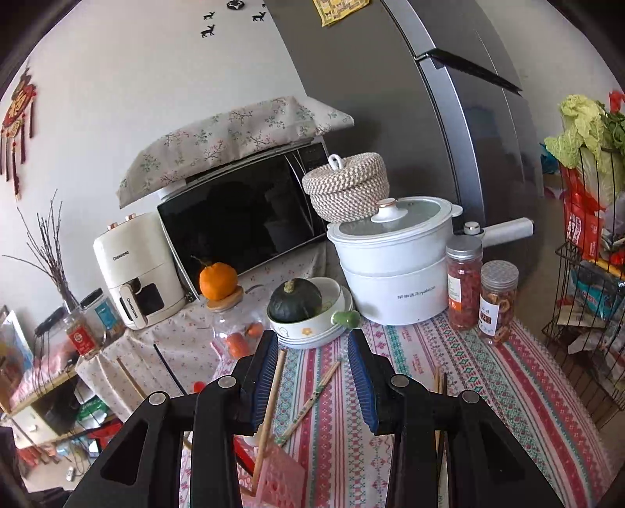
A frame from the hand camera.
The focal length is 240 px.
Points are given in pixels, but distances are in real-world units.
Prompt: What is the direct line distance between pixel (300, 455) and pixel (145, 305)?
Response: 20.9 inches.

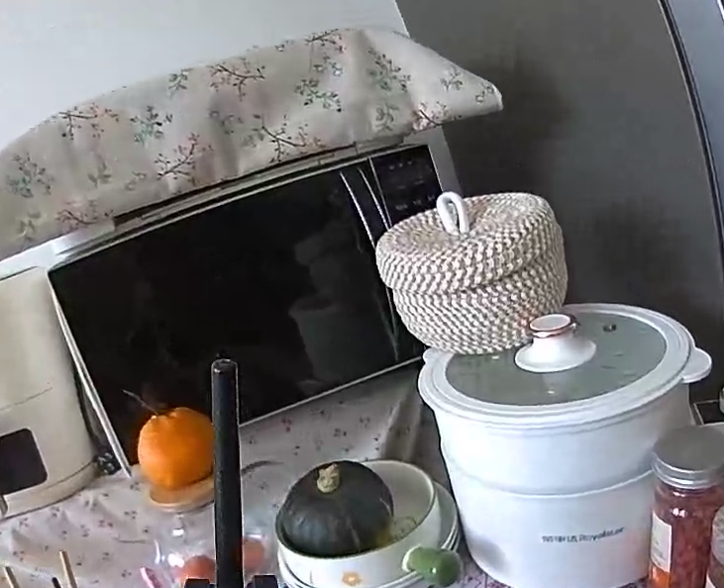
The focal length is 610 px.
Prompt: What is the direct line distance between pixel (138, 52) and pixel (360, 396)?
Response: 24.9 inches.

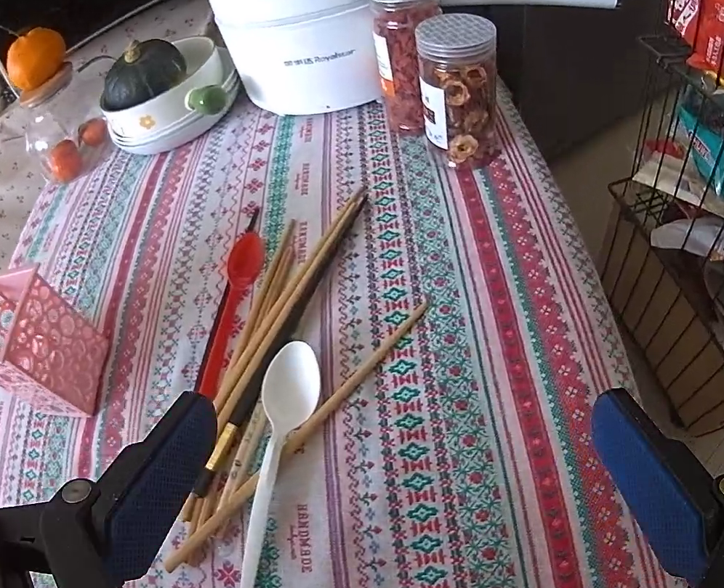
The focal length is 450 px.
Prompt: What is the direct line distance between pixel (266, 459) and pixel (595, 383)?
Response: 7.6 inches.

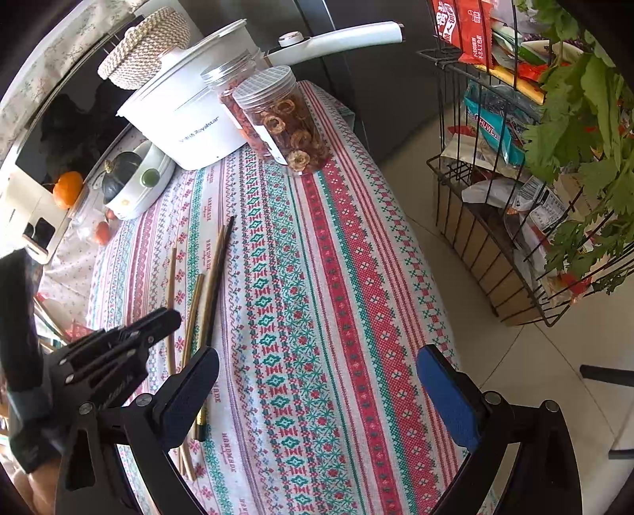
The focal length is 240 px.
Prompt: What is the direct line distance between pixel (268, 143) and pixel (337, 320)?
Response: 7.1 inches.

